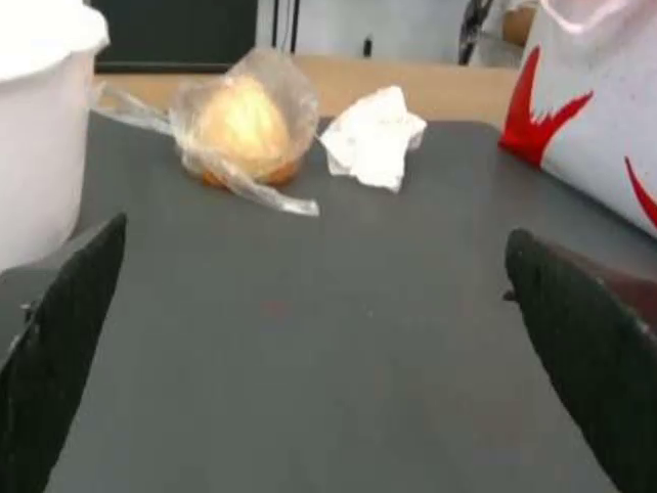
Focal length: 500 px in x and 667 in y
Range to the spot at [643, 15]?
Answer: 36.4 cm
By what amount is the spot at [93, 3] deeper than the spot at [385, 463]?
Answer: 31.5 cm
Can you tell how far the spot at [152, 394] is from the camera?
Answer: 20.7 cm
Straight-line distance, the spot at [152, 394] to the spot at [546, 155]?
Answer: 40.9 cm
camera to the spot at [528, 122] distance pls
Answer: 50.4 cm
